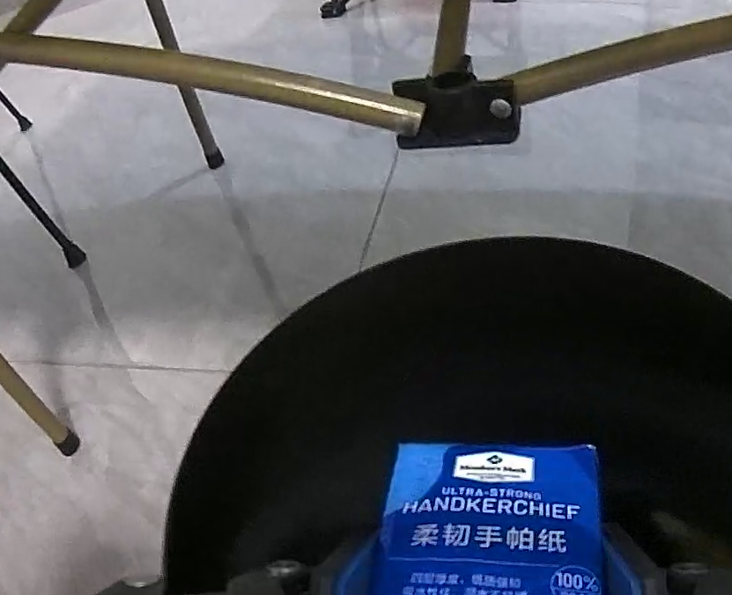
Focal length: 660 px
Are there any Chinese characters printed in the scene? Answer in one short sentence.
Yes, there are Chinese characters printed in the scene.
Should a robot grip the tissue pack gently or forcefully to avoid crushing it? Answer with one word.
Gently
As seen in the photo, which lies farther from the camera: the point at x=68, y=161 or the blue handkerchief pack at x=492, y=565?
the point at x=68, y=161
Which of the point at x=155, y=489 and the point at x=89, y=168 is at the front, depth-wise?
the point at x=155, y=489
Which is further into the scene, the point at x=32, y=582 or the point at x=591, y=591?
the point at x=32, y=582
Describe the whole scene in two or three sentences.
A blue pack of Member's Mark handkerchief tissues is at the bottom of the view, in front of a large round black object that looks like a bowl or bin. Behind it is a pale tiled floor with tan and black poles that look like the legs of folding furniture. A black plastic joint connects some of the tan poles near the top.
